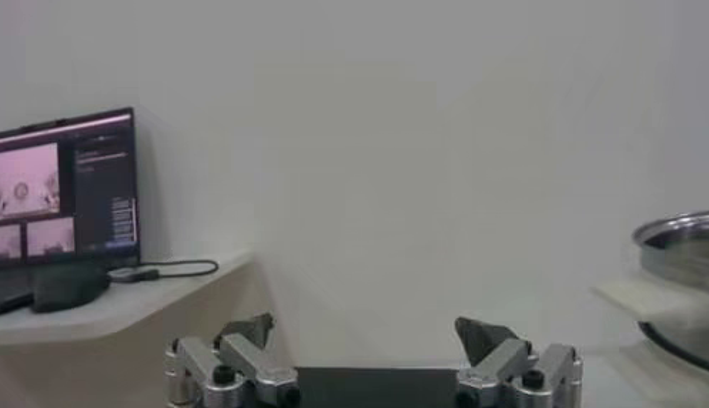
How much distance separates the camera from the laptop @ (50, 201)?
about 80.2 cm
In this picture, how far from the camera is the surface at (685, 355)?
about 31.2 cm
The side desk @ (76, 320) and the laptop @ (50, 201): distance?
about 45.9 cm
